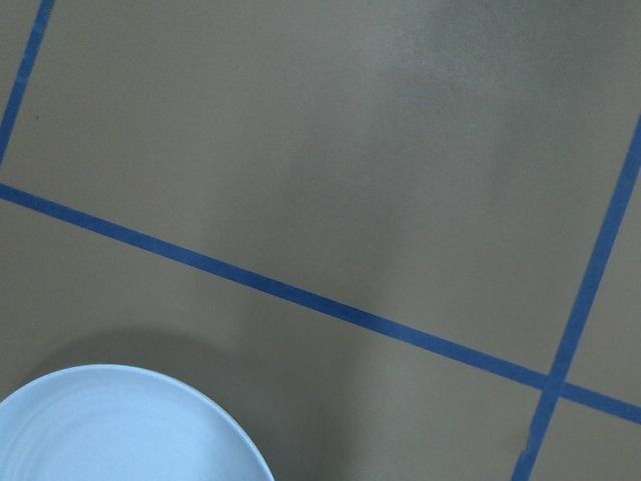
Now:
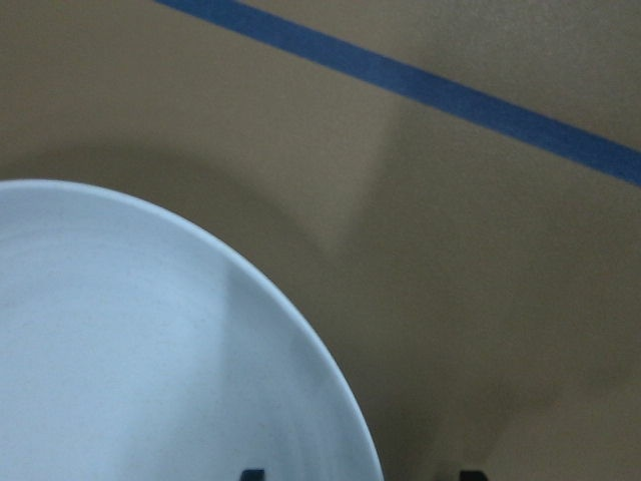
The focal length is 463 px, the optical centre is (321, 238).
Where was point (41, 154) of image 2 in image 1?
[94, 337]
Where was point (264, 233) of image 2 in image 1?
[221, 376]
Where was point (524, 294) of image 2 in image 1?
[358, 401]
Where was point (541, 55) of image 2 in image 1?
[354, 279]
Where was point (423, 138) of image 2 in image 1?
[300, 322]
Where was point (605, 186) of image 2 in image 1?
[392, 343]
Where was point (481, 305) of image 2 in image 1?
[337, 408]
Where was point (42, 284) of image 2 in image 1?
[97, 411]
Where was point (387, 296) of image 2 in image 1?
[288, 406]
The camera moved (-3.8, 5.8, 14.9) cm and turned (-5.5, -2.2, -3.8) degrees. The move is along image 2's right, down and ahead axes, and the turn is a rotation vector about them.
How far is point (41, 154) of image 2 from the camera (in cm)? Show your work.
In image 1: (94, 337)
Lens distortion: small
With the camera's turn undone = (94, 337) rotated by (5.5, 2.2, 3.8) degrees = (114, 276)
Parallax in y = 276 - 154 = 122 px
Pixels from centre = 276 - 238 = 38 px
Depth = (focal length * move down - pixels from centre * move ahead) / parallax = (463 * 5.8 - 38 * 14.9) / 122 = (2685.4 - 566.2) / 122 = 2119.2 / 122 = 17.4 cm
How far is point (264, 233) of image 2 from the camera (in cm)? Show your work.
In image 1: (221, 376)
Lens distortion: small
With the camera's turn undone = (221, 376) rotated by (5.5, 2.2, 3.8) degrees = (234, 322)
Parallax in y = 322 - 233 = 89 px
Pixels from centre = 322 - 238 = 84 px
Depth = (focal length * move down - pixels from centre * move ahead) / parallax = (463 * 5.8 - 84 * 14.9) / 89 = (2685.4 - 1251.6) / 89 = 1433.8 / 89 = 16.1 cm
